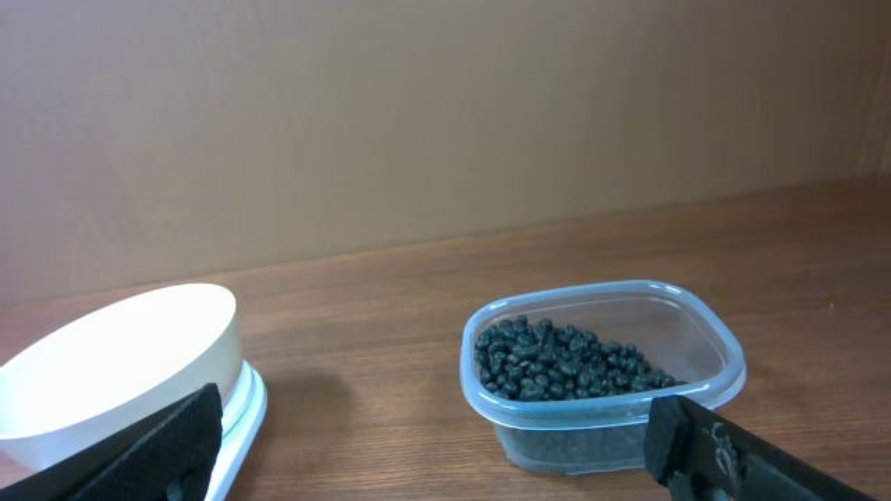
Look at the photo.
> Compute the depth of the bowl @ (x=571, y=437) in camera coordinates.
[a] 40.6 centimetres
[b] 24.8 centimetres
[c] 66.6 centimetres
[b]
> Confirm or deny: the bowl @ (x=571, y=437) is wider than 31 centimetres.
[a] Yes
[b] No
[b]
